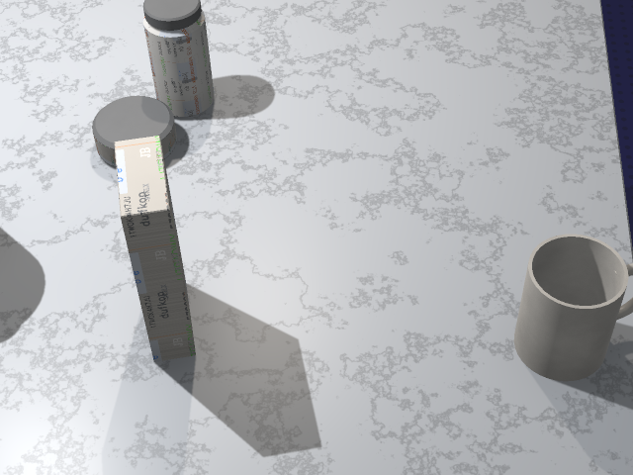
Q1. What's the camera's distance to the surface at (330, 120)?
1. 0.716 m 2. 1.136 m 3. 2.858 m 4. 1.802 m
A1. 2.

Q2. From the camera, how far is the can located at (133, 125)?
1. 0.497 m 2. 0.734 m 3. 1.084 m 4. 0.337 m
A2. 3.

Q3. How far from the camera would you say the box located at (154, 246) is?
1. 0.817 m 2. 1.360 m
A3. 1.

